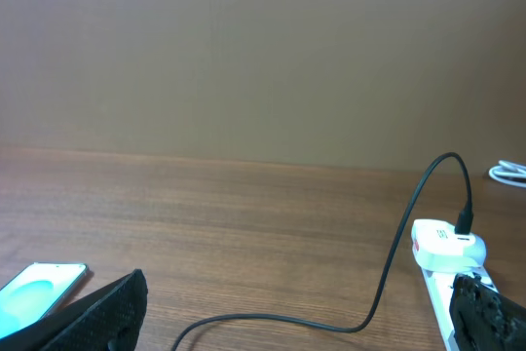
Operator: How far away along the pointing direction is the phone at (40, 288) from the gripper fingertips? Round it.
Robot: 17 cm
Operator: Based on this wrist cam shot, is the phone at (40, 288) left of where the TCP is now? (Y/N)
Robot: Y
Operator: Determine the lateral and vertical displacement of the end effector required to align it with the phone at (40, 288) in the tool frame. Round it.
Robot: left by 27 cm, then down by 17 cm
